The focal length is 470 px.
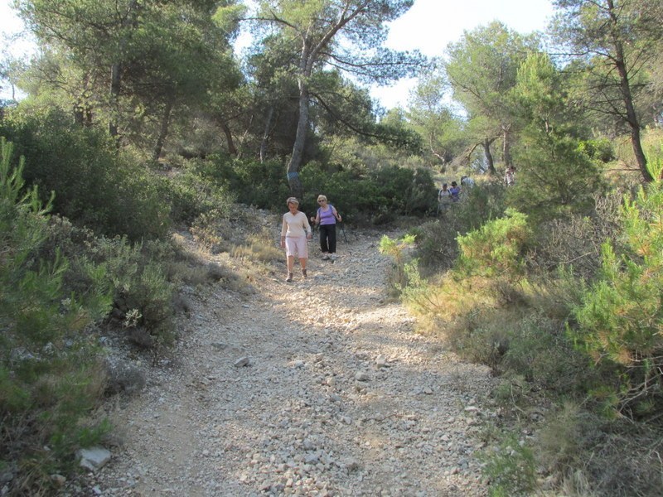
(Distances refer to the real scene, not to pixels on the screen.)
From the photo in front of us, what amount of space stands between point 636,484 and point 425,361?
7.75 feet

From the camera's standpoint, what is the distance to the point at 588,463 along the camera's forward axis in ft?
9.76

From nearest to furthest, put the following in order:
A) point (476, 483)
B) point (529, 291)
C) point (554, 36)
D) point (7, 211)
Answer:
point (7, 211), point (476, 483), point (529, 291), point (554, 36)

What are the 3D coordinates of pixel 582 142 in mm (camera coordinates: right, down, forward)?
(3646, -1537, 6816)

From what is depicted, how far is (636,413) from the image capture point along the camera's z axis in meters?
3.40

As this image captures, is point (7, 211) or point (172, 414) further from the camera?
point (172, 414)

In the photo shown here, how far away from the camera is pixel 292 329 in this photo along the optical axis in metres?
6.27

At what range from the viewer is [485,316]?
210 inches

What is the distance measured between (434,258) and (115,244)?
519 cm

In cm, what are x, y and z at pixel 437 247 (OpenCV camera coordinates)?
(193, -2, 856)

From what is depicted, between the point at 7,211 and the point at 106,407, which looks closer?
the point at 7,211

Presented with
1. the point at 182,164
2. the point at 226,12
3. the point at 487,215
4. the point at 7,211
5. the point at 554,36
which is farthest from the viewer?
the point at 182,164

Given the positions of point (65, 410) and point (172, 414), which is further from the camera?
point (172, 414)

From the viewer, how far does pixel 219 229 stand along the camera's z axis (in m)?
10.6

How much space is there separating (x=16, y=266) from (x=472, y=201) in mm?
8550

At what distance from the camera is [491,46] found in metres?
25.8

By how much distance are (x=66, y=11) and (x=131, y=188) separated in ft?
22.0

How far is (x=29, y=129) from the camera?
290 inches

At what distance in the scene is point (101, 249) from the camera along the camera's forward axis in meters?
5.89

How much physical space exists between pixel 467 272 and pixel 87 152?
621 centimetres

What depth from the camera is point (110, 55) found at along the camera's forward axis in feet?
39.2

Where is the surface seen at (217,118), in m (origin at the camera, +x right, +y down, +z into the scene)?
(-4.69, -5.34, 19.31)

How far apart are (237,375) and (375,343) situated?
166 centimetres
